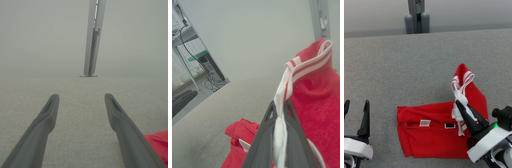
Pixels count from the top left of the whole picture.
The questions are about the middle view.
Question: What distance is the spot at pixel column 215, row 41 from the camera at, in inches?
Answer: 43.5 inches

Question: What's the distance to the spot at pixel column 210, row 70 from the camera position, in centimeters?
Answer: 166.7 centimeters

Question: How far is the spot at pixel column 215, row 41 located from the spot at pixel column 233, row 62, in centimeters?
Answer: 21.8 centimeters

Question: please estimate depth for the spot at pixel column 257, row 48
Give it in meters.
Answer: 0.851 meters

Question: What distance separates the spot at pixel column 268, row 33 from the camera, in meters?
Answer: 0.735 meters

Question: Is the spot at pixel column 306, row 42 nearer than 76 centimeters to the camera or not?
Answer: yep

